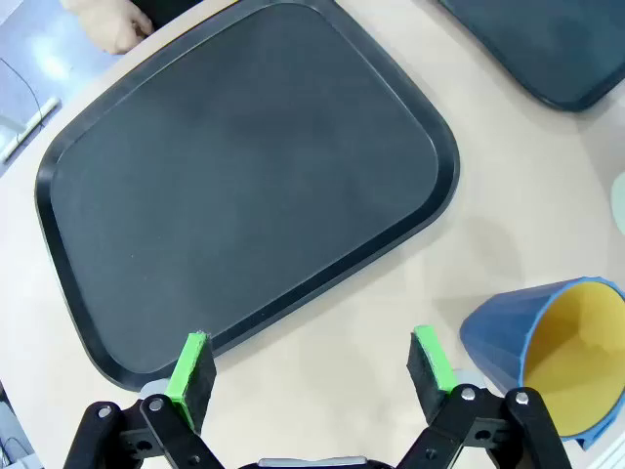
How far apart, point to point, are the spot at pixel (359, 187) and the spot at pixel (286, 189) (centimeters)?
They're about 5.4 cm apart.
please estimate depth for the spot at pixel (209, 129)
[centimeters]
It's 27.4 cm away.
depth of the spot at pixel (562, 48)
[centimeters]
It's about 25.3 cm away.
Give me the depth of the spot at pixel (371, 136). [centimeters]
25.9 cm, roughly.
